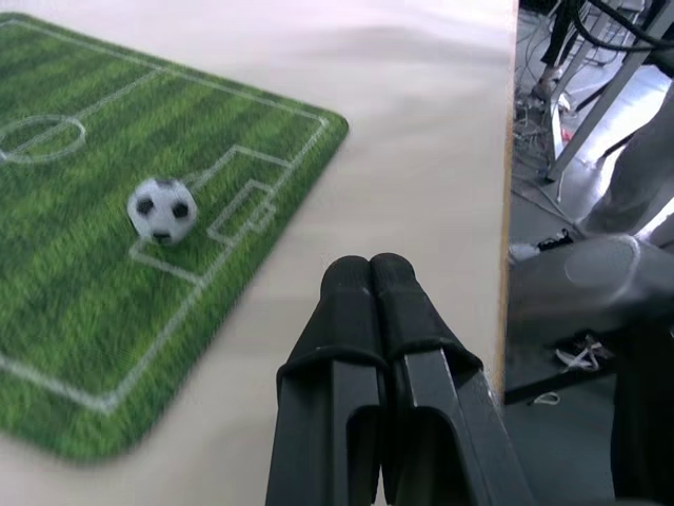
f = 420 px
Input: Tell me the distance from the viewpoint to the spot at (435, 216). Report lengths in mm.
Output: 180
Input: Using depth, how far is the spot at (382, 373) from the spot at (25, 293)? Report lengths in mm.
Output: 119
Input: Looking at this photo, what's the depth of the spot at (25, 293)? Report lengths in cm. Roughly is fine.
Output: 12
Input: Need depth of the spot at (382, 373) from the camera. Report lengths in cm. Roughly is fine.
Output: 6
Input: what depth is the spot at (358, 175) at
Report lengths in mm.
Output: 193
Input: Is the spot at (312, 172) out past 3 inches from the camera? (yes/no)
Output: yes
